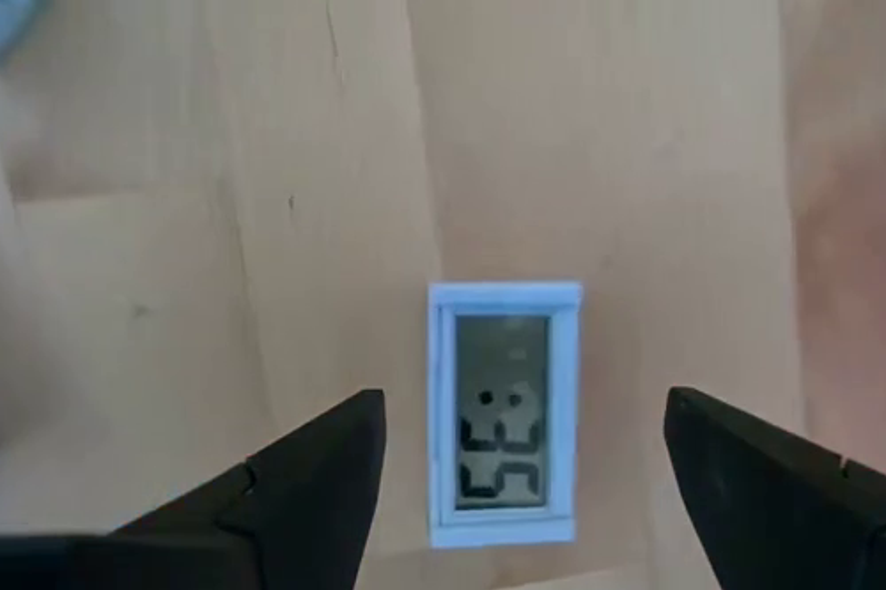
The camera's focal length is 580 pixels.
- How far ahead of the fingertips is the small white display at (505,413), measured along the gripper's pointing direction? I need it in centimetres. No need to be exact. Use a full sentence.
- The along-axis distance from the fingertips to the small white display at (505,413) works out to 2 centimeters.
